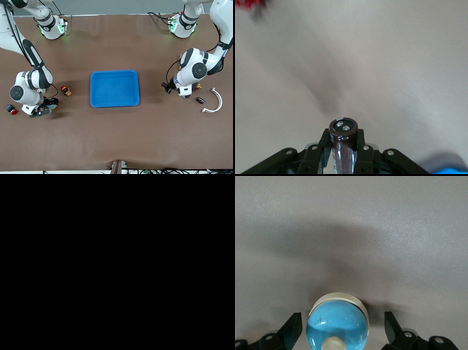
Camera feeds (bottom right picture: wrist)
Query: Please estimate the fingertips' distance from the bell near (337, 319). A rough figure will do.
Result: 4 cm.
